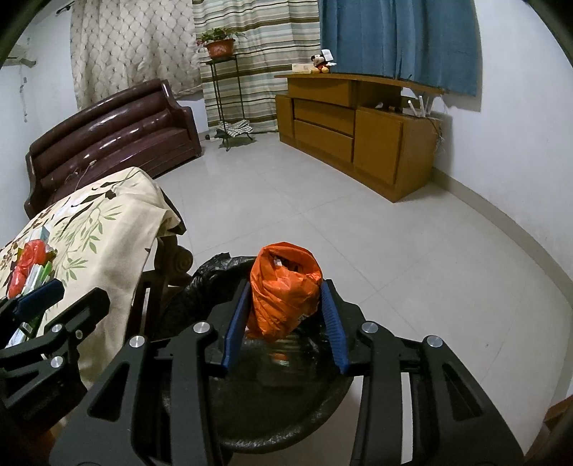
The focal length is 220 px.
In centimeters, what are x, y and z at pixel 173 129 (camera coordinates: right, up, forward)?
(-111.3, 100.0, 179.7)

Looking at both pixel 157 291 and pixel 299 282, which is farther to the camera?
pixel 157 291

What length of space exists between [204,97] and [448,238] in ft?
8.744

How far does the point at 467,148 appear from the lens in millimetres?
985

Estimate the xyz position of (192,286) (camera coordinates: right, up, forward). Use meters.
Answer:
(-0.131, -0.077, 0.281)

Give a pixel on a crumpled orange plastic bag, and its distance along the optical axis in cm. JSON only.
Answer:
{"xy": [287, 290], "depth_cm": 10.2}

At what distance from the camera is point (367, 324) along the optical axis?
7.5 centimetres

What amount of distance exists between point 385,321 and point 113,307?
0.764m

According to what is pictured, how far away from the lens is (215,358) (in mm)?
63

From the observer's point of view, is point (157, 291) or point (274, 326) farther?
point (157, 291)

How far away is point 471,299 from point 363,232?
61.1 cm

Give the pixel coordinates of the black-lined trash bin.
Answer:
(287, 427)

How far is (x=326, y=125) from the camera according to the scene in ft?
4.483

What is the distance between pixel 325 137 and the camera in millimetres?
1433

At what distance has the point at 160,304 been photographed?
1.742ft

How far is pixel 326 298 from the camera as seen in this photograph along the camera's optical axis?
0.101 meters

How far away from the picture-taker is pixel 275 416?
178 mm

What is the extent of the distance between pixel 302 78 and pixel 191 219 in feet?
3.965

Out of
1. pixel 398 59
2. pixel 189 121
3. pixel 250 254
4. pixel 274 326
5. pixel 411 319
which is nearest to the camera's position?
pixel 274 326
